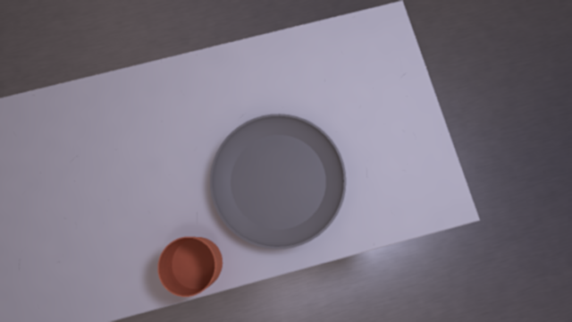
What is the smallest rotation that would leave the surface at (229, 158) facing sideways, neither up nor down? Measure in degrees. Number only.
59
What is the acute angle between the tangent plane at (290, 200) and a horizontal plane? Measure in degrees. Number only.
0
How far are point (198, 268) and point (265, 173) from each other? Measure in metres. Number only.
0.231
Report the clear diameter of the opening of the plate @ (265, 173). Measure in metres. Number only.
0.262
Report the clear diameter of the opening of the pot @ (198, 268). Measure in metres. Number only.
0.100
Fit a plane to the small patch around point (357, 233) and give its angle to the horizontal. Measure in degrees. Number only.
0
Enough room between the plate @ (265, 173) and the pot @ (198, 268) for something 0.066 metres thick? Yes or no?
no
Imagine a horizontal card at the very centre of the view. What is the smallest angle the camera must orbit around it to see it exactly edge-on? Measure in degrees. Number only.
79
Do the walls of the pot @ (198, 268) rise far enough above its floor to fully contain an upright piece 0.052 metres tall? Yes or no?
yes
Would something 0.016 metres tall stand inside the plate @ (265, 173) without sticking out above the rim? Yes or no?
yes
